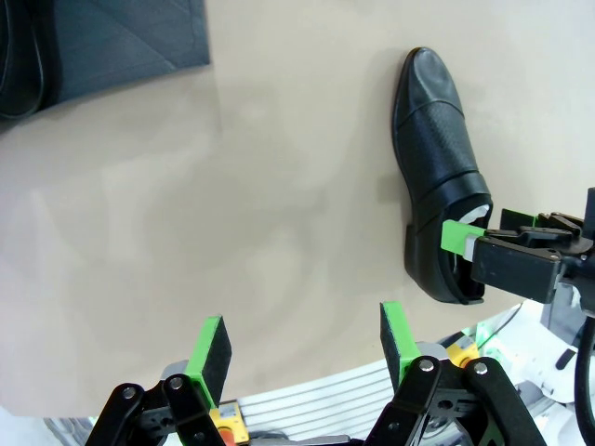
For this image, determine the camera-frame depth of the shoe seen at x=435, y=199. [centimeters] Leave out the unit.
30.0
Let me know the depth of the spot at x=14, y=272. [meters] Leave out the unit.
0.288
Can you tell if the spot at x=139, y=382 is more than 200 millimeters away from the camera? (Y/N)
Y
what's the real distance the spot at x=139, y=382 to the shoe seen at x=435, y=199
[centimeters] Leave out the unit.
40.0
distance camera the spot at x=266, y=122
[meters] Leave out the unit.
0.316
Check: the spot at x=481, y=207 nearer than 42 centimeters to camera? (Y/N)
Y
